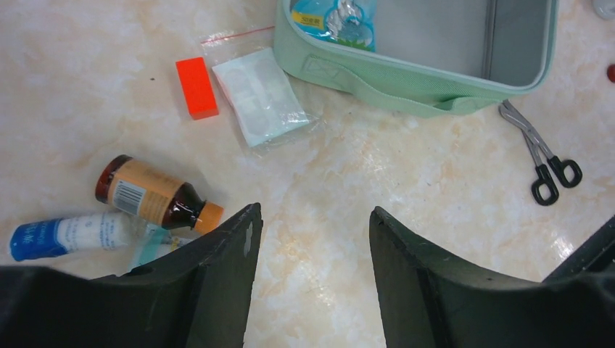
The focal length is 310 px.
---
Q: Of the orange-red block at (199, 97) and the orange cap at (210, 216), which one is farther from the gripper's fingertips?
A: The orange-red block
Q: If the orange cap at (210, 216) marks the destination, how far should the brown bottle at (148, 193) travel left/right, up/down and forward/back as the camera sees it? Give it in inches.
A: Right: 1.8 in, down: 0.8 in and forward: 0.7 in
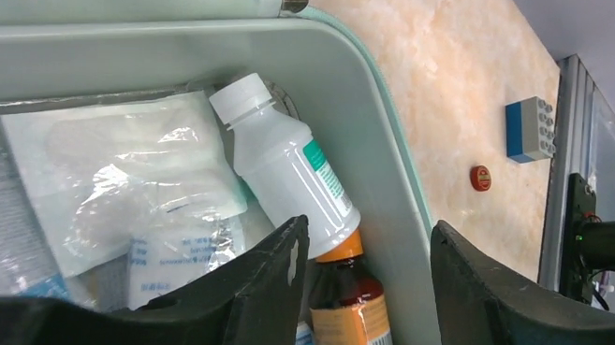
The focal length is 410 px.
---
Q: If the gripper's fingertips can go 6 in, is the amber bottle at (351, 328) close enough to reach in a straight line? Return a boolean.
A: True
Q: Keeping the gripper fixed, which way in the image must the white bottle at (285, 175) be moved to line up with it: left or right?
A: Right
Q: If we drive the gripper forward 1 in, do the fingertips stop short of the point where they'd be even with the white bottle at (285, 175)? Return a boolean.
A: True
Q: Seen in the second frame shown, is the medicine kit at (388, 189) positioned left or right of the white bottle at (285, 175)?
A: Right
